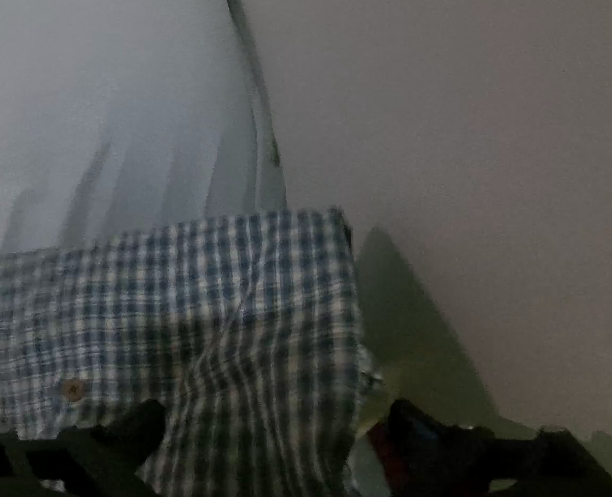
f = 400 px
From where the picture was taken, the spot at pixel column 75, row 152 is about 0.252m away.
Between the spot at pixel column 133, row 493 and the spot at pixel column 34, row 241, the more distant from the lens is the spot at pixel column 34, row 241.
Along the camera's viewing axis, the spot at pixel column 1, row 229 is 0.235m out.
The depth at the spot at pixel column 75, row 73 is 0.243m.
